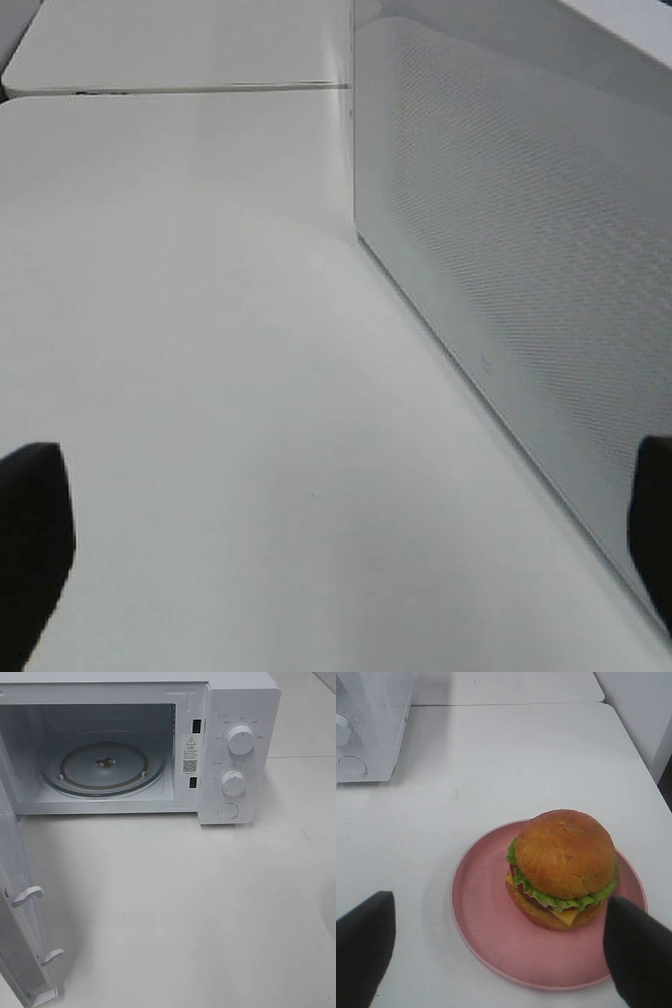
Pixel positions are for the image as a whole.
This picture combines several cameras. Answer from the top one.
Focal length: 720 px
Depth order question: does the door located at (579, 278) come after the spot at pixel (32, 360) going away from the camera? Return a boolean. False
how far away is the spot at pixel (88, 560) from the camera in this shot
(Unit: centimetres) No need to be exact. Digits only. 34
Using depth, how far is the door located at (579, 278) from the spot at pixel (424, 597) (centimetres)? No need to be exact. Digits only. 15
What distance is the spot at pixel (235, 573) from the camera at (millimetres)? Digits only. 333
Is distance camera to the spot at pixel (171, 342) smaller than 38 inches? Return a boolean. True
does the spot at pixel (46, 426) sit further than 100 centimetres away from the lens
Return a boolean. False
